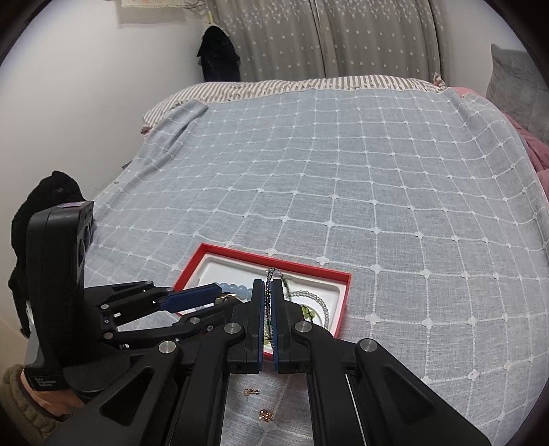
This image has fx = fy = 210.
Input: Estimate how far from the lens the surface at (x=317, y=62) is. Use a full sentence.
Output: The surface at (x=317, y=62) appears at a camera distance of 163.8 centimetres.
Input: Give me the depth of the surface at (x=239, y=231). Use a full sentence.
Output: From the viewpoint of this photo, the surface at (x=239, y=231) is 34.5 centimetres away.
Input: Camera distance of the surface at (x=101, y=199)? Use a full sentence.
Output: From the viewpoint of this photo, the surface at (x=101, y=199) is 60.7 centimetres away.
